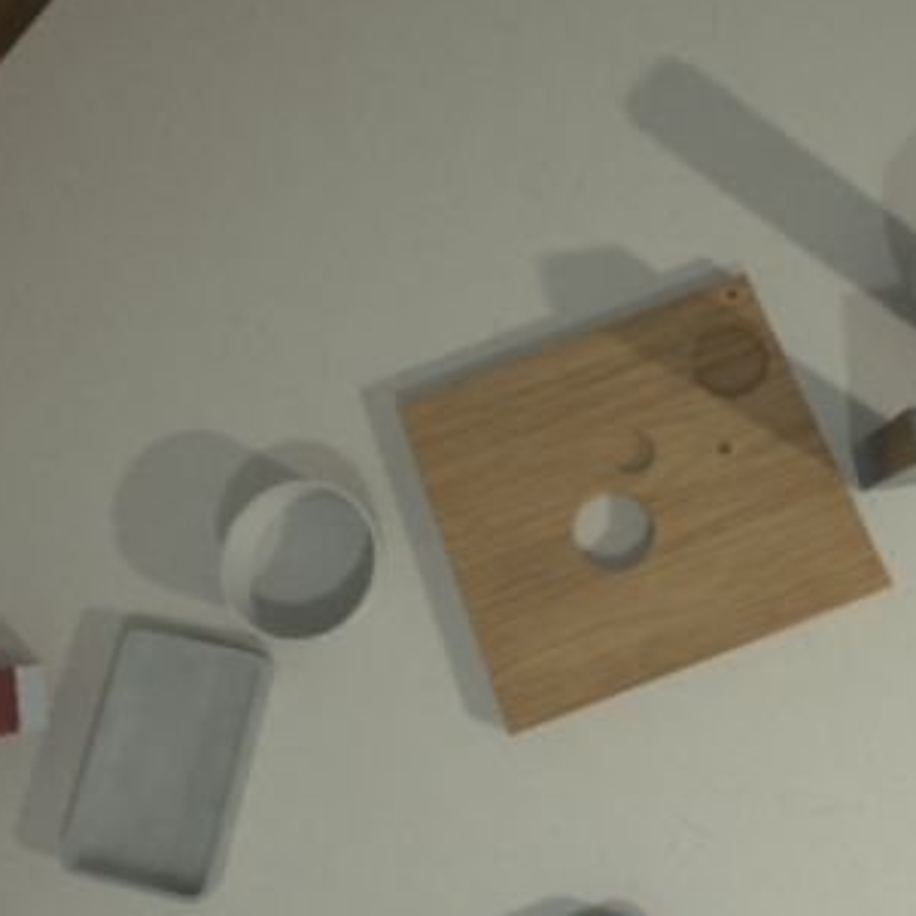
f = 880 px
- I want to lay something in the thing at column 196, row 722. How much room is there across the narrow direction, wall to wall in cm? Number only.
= 6
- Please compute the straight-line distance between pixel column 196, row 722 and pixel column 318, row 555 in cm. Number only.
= 9
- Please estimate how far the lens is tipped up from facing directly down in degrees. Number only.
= 14
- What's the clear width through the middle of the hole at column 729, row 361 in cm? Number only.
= 3
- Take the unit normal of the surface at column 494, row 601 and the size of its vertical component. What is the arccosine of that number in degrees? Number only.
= 0
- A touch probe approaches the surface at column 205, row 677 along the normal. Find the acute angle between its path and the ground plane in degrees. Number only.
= 90
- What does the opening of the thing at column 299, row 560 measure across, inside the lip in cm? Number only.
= 6
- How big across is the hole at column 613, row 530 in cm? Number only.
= 3
